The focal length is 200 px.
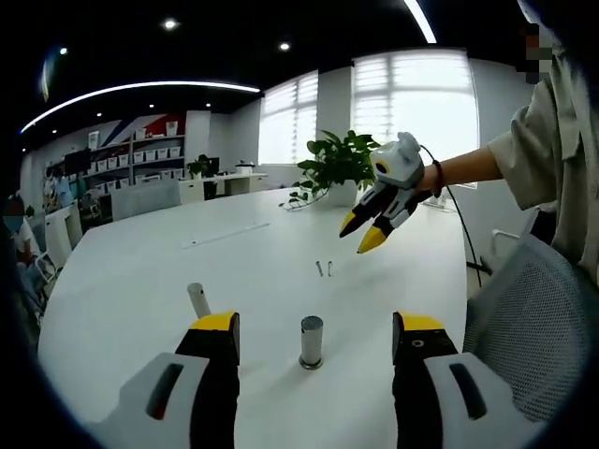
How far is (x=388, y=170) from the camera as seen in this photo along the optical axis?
281 millimetres

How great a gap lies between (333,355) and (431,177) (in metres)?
0.308

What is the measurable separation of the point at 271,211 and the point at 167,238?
41.9cm

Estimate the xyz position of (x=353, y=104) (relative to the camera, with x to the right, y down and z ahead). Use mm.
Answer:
(578, -1789, 2415)

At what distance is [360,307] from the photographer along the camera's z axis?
26.9cm

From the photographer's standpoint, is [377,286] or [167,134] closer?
[377,286]

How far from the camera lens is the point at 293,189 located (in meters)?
1.413

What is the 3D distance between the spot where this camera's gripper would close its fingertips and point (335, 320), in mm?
146

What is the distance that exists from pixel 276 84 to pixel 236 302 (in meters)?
4.452

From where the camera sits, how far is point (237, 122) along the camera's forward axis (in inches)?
181.50

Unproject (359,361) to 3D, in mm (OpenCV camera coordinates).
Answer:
(51, 146, 178)

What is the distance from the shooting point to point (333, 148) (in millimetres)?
873

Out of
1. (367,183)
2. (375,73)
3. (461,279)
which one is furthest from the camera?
(375,73)

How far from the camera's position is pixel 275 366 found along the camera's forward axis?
17.0 cm

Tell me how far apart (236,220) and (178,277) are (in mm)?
379

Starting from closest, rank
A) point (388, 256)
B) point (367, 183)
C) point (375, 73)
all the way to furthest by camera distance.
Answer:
point (388, 256) < point (367, 183) < point (375, 73)

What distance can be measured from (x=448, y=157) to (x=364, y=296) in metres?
2.297

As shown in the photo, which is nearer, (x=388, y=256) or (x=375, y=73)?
(x=388, y=256)

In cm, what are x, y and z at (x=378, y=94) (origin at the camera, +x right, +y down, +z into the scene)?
(88.4, -180.5, 213.4)

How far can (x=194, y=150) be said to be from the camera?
14.028ft

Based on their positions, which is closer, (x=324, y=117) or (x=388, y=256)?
(x=388, y=256)

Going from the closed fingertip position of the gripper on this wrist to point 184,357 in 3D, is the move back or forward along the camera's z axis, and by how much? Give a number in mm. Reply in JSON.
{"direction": "back", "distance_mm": 65}

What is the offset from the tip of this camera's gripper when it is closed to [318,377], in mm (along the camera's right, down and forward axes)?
(2, 93, 44)

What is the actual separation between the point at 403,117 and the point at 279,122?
2.531 m

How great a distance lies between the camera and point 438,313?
23.8cm

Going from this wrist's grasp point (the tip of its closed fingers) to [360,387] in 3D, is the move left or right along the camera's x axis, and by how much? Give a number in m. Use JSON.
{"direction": "right", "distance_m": 0.043}

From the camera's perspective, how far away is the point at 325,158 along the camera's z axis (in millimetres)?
884
